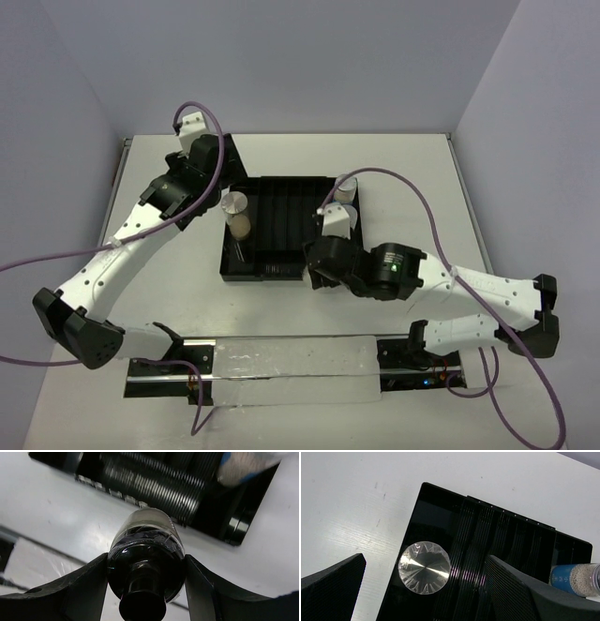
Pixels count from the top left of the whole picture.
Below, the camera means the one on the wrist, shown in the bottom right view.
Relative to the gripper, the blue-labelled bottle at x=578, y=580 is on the right.
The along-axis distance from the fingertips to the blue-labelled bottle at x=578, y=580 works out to 3.6 inches.
